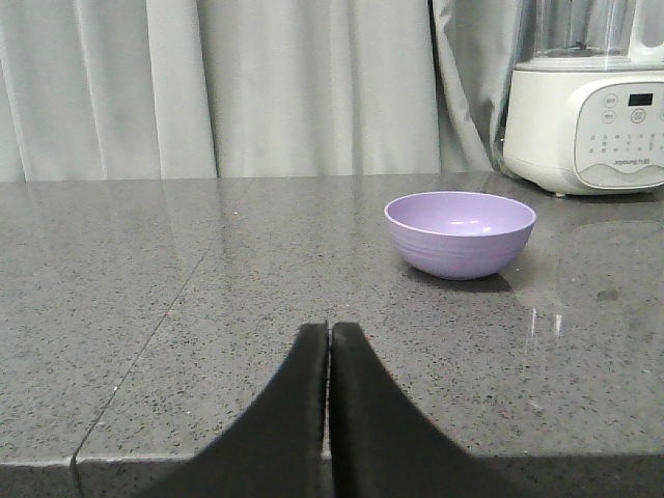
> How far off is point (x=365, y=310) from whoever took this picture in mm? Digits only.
427
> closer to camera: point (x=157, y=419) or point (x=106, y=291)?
point (x=157, y=419)
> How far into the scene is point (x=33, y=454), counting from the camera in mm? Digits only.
283
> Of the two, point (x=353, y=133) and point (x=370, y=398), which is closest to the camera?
point (x=370, y=398)
